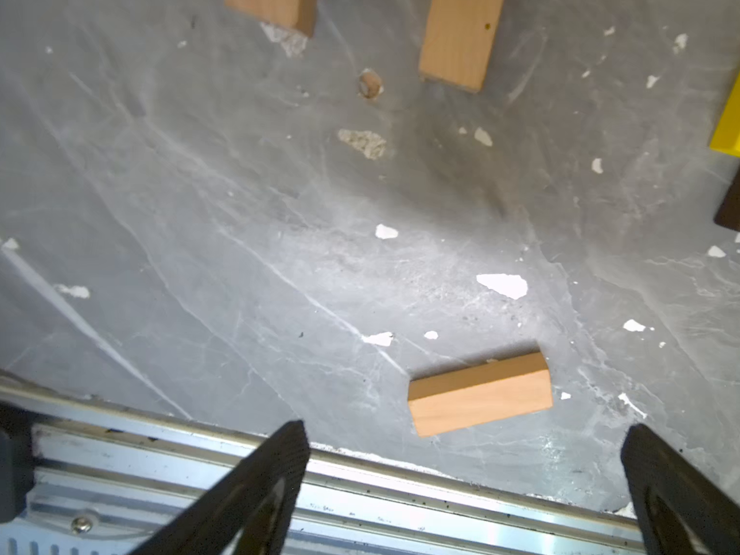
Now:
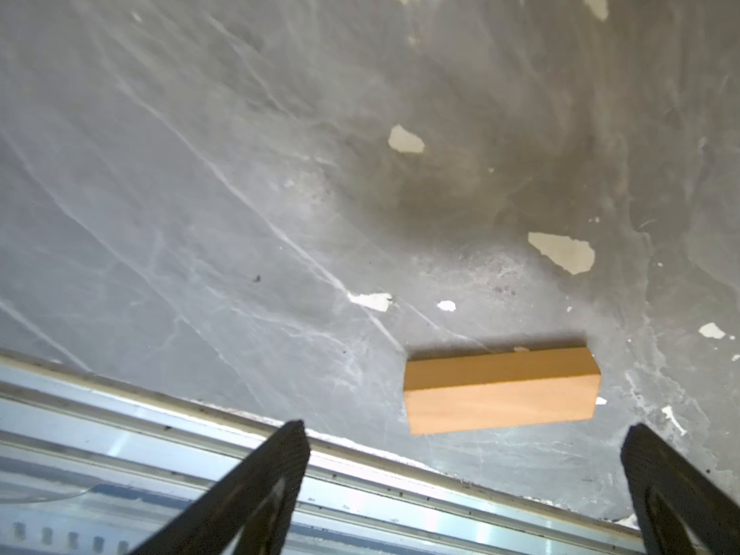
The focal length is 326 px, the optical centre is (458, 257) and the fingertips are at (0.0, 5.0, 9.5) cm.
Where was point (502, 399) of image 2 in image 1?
[480, 399]
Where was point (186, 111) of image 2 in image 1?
[256, 238]
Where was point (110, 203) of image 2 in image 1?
[211, 299]
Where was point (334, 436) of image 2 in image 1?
[364, 453]
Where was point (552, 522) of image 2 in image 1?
[558, 518]
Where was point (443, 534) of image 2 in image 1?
[466, 540]
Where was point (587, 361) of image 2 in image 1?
[541, 361]
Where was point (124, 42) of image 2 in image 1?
[223, 207]
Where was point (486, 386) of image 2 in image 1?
[467, 390]
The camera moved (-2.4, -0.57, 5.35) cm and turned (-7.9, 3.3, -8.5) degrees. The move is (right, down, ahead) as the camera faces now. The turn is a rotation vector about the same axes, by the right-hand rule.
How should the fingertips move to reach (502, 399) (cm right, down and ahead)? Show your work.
In image 1: (480, 399)
Lens distortion: small
With the camera's turn undone = (480, 399) rotated by (7.9, -3.3, 8.5) degrees = (444, 349)
Disparity in x = 444 − 502 = -58 px
Pixels from centre = 444 − 458 = -14 px
Depth = (focal length × move right − pixels from centre × move ahead) ÷ disparity = (326 × (-2.4) − (-14) × 5.35) ÷ (-58) = (-782.4 − (-74.9)) ÷ (-58) = -707.5 ÷ (-58) = 12.2 cm
Right of the camera ≈ 1.6 cm
Down from the camera ≈ 5.0 cm
From the fingertips = (right, down, depth) − fingertips = (1.6, 5.0, 12.2) − (0.0, 5.0, 9.5) = (1.6, 0.0, 2.7) cm
Between the fingers? no
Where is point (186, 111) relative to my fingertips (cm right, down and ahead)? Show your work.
In image 1: (256, 238)
Lens distortion: small
With the camera's turn undone = (256, 238) rotated by (7.9, -3.3, 8.5) degrees = (232, 157)
Disparity in x = 232 − 186 = 46 px
Pixels from centre = 232 − 458 = -226 px
Depth = (focal length × move right − pixels from centre × move ahead) ÷ disparity = (326 × (-2.4) − (-226) × 5.35) ÷ 46 = (-782.4 − (-1209.1)) ÷ 46 = 426.7 ÷ 46 = 9.3 cm
Right of the camera ≈ -7.8 cm
Down from the camera ≈ -3.9 cm
From the fingertips = (right, down, depth) − fingertips = (-7.8, -3.9, 9.3) − (0.0, 5.0, 9.5) = (-7.8, -8.9, -0.2) cm
Between the fingers? no
